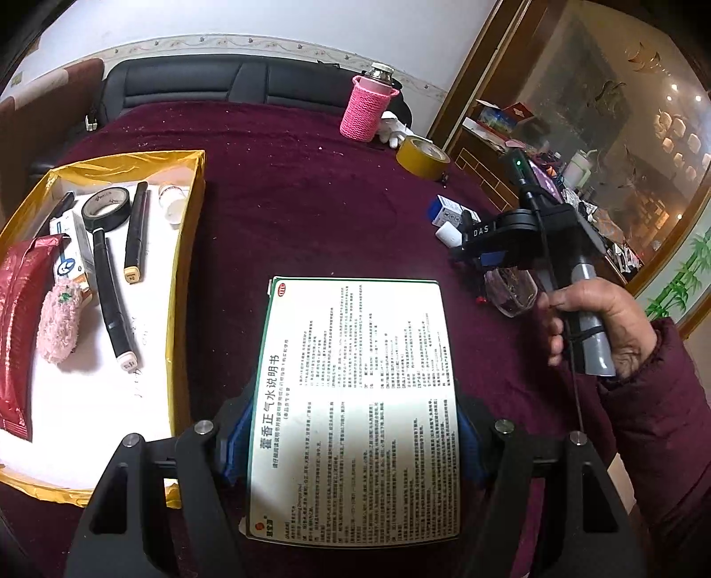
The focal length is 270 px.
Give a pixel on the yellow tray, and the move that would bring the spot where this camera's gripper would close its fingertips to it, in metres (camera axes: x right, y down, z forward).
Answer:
(189,249), offset (-0.123, -0.071, 0.044)

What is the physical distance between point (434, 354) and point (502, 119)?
1.437m

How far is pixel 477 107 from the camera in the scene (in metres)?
1.054

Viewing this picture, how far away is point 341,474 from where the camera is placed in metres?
0.070

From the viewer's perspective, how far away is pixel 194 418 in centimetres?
12.7

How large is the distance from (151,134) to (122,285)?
362 mm

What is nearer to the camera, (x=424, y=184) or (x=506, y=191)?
(x=424, y=184)

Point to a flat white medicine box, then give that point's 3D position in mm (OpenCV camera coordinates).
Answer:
[356,400], at (0, 34, 85)

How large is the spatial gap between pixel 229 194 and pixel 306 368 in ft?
0.842

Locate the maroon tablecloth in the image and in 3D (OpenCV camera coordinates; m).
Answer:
(311, 200), at (-0.051, -0.116, 0.309)

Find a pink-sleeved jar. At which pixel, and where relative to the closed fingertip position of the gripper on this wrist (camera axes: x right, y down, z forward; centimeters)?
(369,109), offset (3.0, -42.2, 33.2)

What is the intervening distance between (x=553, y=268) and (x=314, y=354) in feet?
0.703

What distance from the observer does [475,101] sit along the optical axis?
106.4cm

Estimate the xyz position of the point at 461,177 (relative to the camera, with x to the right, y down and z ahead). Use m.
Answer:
(0.264, -0.300, 0.595)

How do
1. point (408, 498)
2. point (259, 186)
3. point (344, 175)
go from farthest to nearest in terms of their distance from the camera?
point (344, 175)
point (259, 186)
point (408, 498)

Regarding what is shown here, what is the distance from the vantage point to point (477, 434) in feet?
0.240

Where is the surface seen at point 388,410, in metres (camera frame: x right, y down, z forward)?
(0.011, 0.037, 0.084)

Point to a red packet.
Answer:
(18,329)

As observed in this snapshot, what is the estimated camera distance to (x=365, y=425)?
80 mm

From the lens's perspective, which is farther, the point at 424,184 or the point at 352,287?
the point at 424,184

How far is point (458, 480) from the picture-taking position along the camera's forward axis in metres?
0.068

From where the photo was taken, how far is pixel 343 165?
0.409 metres
